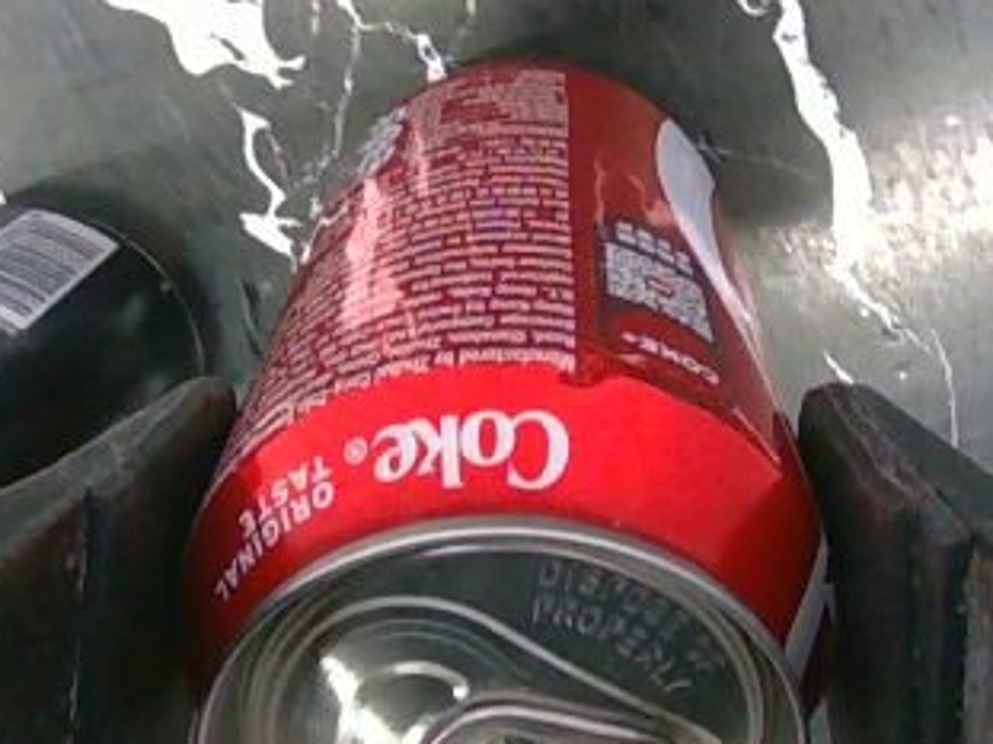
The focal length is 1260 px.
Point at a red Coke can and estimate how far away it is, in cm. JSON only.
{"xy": [512, 557], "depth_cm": 10.4}
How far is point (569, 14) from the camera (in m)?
0.20
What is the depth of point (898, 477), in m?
0.11
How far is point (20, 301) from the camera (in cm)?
18.4
